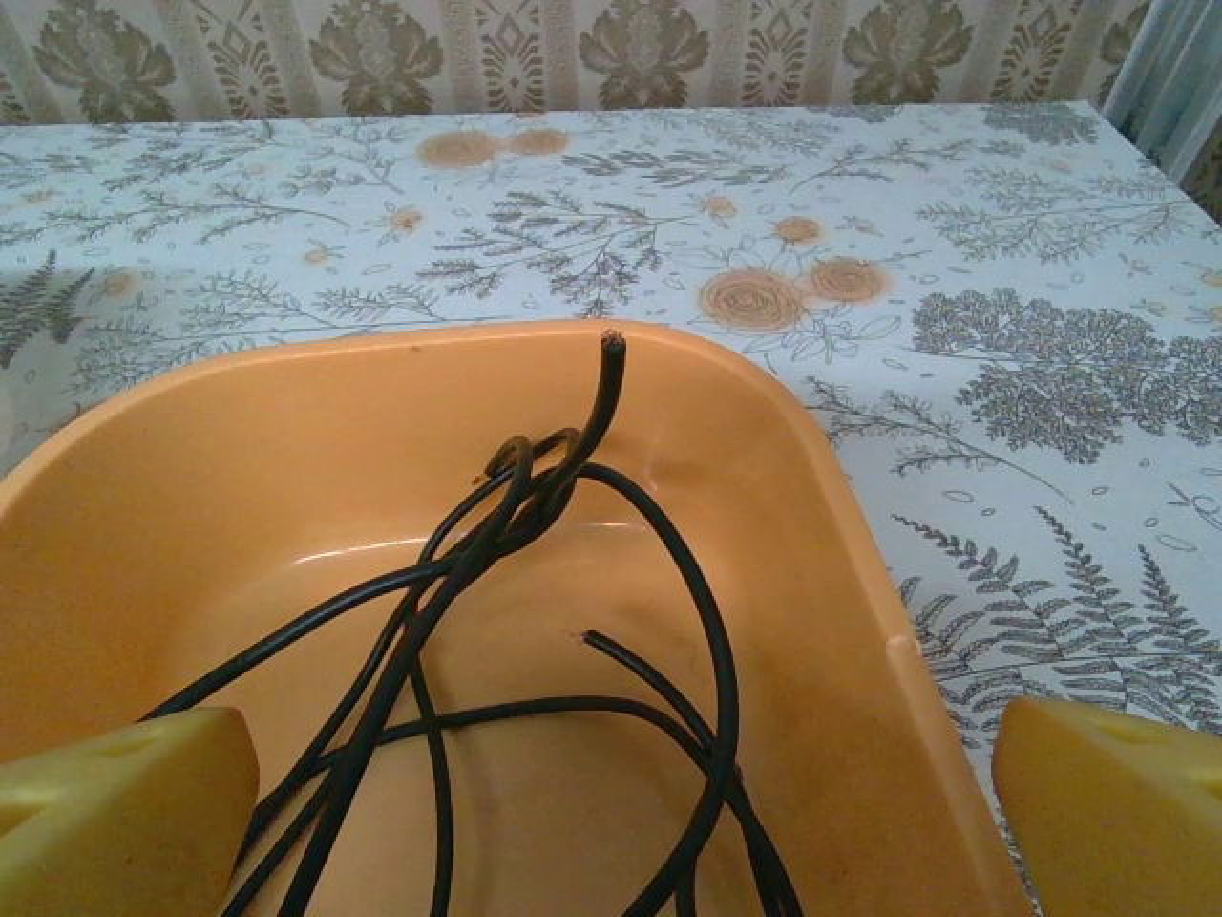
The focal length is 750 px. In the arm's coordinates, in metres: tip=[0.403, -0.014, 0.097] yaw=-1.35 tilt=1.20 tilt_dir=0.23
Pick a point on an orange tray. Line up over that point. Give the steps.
Orange tray: pixel (252, 482)
Spot straight below the gripper: (628, 900)
Offset right in the picture ≈ -0.091 m
Offset up in the picture ≈ 0.085 m
Picture right, in the arm's axes = (cos(yaw), sin(yaw)) = (cos(-1.35), sin(-1.35)) = (0.219, -0.976)
Picture up, in the arm's axes = (-sin(yaw), cos(yaw)) = (0.976, 0.219)
Move = offset right · picture right + offset up · picture up = -0.091 · (0.219, -0.976) + 0.085 · (0.976, 0.219) = (0.063, 0.107) m
Goal = tip + move = (0.403, -0.014) + (0.063, 0.107) = (0.466, 0.093) m
Distance to move = √(0.063² + 0.107²) = 0.124 m
Lined up already (within 0.02 m)? 0.124 ≥ 0.02, so no
